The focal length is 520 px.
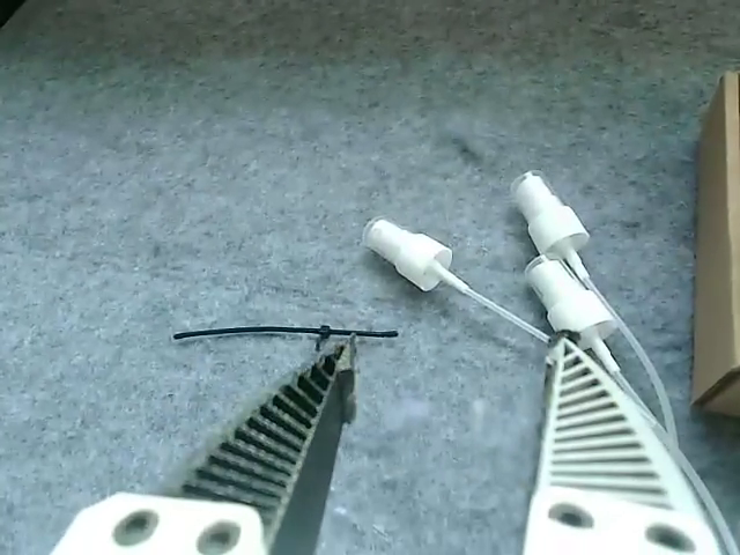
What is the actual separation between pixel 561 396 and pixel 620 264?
0.159 metres

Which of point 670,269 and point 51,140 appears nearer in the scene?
point 670,269

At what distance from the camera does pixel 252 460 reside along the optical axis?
0.308ft

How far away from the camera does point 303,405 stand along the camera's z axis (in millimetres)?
113

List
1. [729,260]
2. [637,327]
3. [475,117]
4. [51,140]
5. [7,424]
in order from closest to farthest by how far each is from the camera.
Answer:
1. [729,260]
2. [637,327]
3. [7,424]
4. [475,117]
5. [51,140]

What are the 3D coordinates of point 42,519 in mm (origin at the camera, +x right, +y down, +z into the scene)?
(-138, 102, 220)

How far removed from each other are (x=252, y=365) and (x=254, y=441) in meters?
0.148

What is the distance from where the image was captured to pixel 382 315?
9.67 inches

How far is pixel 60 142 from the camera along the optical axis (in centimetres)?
35.0

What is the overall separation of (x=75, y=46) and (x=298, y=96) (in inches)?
8.19

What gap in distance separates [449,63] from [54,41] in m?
0.320

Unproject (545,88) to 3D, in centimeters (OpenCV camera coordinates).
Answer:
(10.4, -11.1, 30.8)

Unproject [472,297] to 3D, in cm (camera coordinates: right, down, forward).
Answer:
(4.8, 0.9, 24.3)

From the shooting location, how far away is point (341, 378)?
124 mm

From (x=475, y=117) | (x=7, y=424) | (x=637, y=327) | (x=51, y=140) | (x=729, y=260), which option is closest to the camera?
(x=729, y=260)

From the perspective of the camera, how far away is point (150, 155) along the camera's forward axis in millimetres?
330

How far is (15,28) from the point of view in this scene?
0.441 m

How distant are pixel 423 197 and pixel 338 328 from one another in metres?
0.087

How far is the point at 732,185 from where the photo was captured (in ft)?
0.674

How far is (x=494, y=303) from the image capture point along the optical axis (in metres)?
0.235

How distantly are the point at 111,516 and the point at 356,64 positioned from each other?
325mm

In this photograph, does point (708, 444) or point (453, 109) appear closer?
point (708, 444)

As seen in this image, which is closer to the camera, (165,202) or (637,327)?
(637,327)
